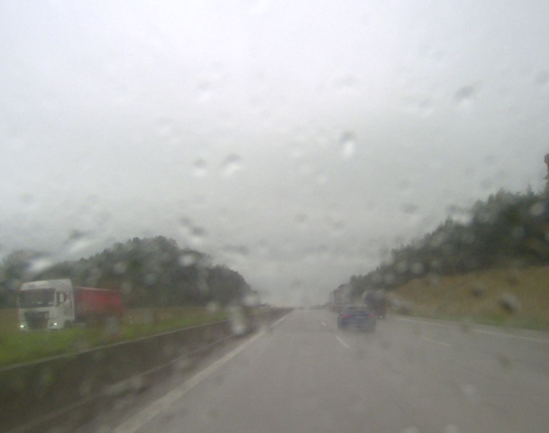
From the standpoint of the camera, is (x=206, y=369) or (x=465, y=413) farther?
(x=206, y=369)

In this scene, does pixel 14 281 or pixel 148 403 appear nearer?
pixel 148 403

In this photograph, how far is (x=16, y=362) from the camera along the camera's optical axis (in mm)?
5732

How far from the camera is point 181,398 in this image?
8141mm

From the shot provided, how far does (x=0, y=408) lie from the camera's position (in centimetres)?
496

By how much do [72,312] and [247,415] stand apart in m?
30.0

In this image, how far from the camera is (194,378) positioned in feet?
34.1

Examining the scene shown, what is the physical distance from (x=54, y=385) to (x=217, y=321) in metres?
12.6

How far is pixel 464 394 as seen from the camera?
8090mm

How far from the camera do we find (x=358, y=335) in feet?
77.8

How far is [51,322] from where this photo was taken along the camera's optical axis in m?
32.9

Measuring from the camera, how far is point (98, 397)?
699 cm

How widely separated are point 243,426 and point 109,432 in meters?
1.61

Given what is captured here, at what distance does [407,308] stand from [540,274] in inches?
732

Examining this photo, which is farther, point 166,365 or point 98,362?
point 166,365

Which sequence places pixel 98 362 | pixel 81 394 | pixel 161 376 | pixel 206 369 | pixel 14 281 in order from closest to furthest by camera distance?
pixel 81 394 → pixel 98 362 → pixel 161 376 → pixel 206 369 → pixel 14 281

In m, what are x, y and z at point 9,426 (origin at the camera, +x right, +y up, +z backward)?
(-2.59, -2.05, -4.89)

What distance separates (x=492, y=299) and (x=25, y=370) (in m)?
45.3

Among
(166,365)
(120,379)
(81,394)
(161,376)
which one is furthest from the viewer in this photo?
(166,365)

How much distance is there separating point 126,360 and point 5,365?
3.12 metres

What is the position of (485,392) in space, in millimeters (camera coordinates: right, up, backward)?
(3535, -2915, -8084)

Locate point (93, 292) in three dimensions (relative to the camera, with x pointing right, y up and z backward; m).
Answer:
(-13.06, -5.67, -37.49)

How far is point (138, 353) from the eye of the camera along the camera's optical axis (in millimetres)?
9316
